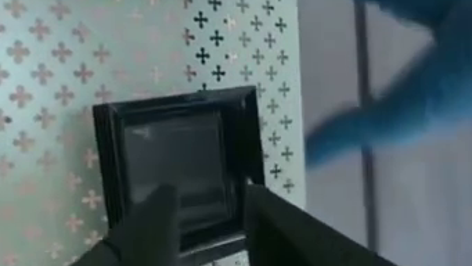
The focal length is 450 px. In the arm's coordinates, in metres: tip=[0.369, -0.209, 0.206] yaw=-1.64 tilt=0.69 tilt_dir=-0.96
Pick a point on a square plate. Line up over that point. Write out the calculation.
Square plate: at (176, 168)
Going straight down, the gripper lands at: (119, 189)
Offset right in the image ~ 0.021 m
Offset up in the image ~ 0.007 m
Image right, in the arm's axes = (cos(yaw), sin(yaw)) = (cos(-1.64), sin(-1.64)) = (-0.069, -0.998)
Image up, in the arm's axes = (-sin(yaw), cos(yaw)) = (0.998, -0.069)
Move = offset right * image right + offset up * image up = 0.021 * (-0.069, -0.998) + 0.007 * (0.998, -0.069) = (0.006, -0.021) m
New position = tip + move = (0.369, -0.209) + (0.006, -0.021) = (0.375, -0.230) m
Distance to move = sqrt(0.006**2 + (-0.021)**2) = 0.022 m
Already lined up (within 0.02 m)? 0.022 >= 0.02, so no
